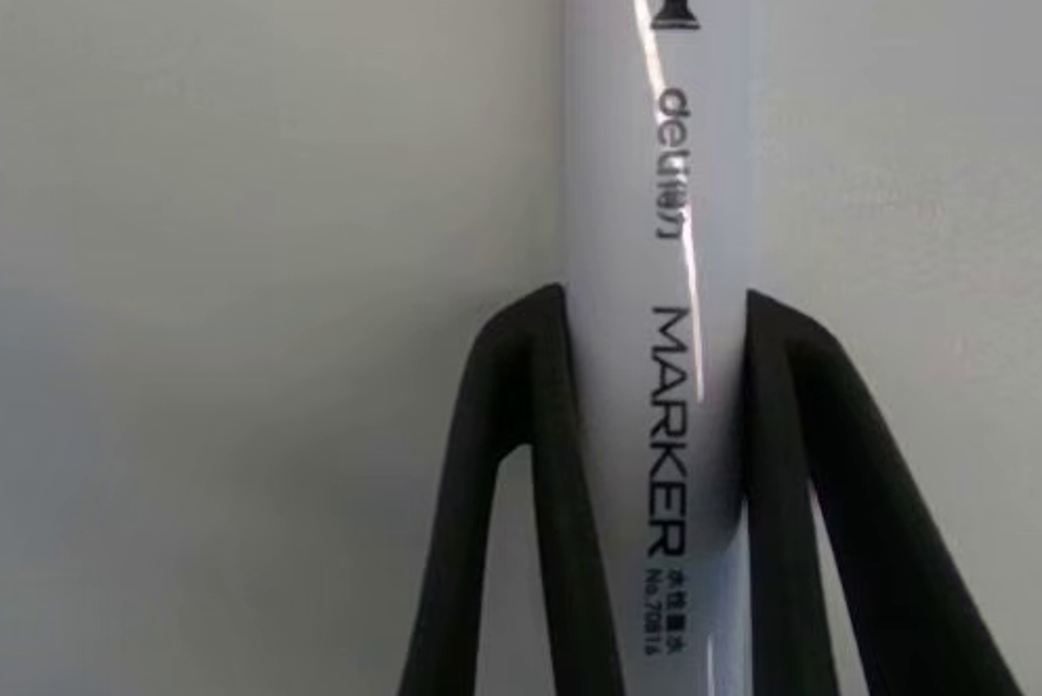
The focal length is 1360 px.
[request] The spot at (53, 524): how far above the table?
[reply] approximately 0 millimetres
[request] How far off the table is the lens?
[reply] approximately 128 millimetres
